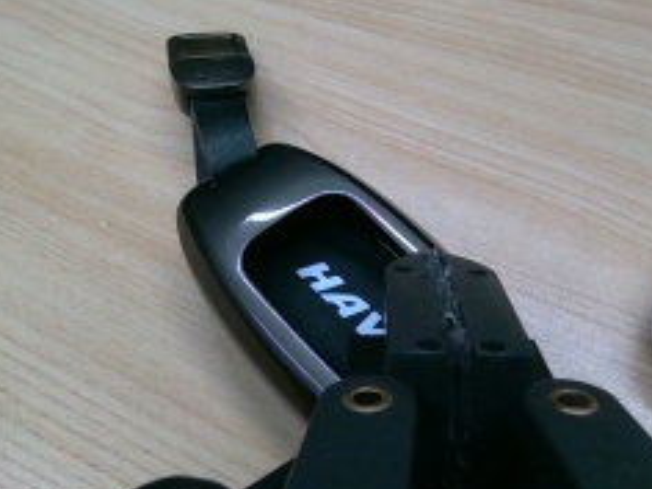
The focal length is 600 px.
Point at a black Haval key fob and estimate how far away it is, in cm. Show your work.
Location: (294, 236)
Opposite edges: (194, 267), (313, 155)
Size in the image = √((313 − 194)² + (267 − 155)²) = 163 px
Real size ≈ 3.4 cm
Distance from the camera = focal length × real size / size in the image = 600 × 3.4 / 163 = 12.5 cm
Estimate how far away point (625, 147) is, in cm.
14.6
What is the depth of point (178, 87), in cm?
13.8
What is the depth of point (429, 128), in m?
0.152
